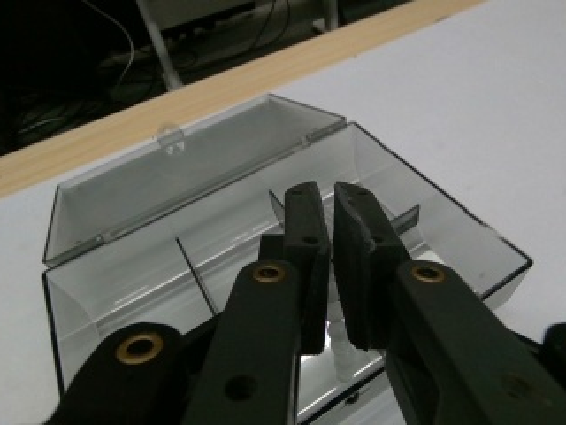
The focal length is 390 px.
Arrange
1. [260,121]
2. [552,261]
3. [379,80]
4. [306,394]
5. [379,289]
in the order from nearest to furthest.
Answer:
[379,289], [306,394], [552,261], [260,121], [379,80]

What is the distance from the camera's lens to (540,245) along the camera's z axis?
0.202 metres

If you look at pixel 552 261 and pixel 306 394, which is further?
pixel 552 261

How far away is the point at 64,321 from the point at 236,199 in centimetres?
10.1

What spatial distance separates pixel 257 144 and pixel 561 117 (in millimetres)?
219

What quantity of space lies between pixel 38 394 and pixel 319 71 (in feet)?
1.012

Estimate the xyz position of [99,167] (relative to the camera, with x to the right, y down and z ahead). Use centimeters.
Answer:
(-13.9, -3.4, 29.8)

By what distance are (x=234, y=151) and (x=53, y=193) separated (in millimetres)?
138

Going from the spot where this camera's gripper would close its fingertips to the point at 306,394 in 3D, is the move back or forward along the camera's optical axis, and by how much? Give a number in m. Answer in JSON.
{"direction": "forward", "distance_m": 0.060}

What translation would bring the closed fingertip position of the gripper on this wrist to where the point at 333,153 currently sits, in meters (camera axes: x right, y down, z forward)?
(0.016, -0.038, 0.123)

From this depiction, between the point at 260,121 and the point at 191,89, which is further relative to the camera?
the point at 191,89

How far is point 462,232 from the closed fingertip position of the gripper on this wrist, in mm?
98

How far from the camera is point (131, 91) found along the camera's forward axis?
64.73 inches

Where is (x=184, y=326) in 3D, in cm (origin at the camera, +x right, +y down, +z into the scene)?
(-5.0, 5.9, 20.0)

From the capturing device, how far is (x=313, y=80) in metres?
0.341

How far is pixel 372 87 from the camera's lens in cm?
32.1

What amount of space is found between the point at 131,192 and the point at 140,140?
9.9 cm

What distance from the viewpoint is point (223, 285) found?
0.700 feet

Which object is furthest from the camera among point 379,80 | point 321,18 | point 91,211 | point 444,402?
point 321,18

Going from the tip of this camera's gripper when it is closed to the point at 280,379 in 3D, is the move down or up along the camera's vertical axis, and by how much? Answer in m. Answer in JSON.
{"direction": "down", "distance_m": 0.021}

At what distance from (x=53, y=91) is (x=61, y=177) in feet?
4.782

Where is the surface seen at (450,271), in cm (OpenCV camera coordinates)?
(3.3, 1.2, 7.4)

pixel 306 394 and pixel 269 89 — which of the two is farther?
pixel 269 89

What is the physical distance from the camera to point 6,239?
265mm

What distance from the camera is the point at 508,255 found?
157 millimetres

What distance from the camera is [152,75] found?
1716 millimetres

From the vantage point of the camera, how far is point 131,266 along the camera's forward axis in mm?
208
